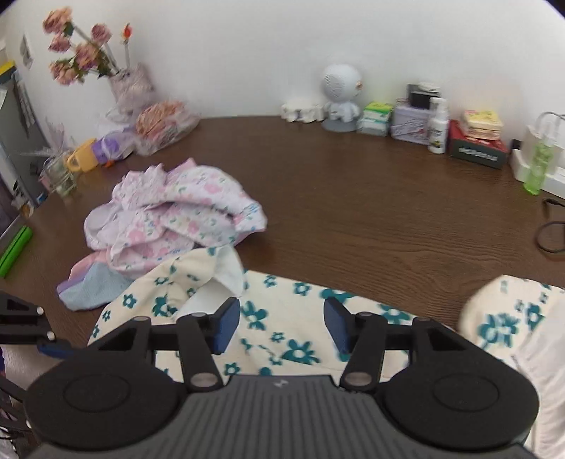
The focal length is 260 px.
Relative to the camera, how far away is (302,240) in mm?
297

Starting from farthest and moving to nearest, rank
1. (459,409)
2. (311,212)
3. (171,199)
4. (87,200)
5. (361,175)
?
1. (87,200)
2. (361,175)
3. (311,212)
4. (171,199)
5. (459,409)

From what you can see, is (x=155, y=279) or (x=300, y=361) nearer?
(x=300, y=361)

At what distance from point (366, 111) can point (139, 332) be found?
1.636ft

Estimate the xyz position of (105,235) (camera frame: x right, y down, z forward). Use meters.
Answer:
(-0.251, -0.005, 0.313)

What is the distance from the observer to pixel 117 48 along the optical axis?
1.792ft

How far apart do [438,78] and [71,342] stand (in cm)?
71.9

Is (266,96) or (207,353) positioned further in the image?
(266,96)

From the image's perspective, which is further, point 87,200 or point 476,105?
point 87,200

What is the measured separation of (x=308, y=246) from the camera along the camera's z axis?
0.946 feet

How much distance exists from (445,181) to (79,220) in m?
0.684

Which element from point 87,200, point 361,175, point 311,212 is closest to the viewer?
point 311,212

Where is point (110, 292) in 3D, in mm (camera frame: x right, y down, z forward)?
(-218, 67, 280)

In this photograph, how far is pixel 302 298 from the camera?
228 millimetres

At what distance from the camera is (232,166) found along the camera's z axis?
44.5cm

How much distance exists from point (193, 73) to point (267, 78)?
0.795ft

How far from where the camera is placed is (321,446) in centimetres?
3.6

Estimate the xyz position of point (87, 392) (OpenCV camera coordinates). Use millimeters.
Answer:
(-45, 36, 41)

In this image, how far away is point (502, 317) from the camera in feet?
0.461

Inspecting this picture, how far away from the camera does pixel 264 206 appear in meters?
0.350

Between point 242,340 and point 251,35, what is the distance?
603 millimetres

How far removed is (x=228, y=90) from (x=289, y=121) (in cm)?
21.4

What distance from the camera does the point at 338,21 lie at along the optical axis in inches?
14.49
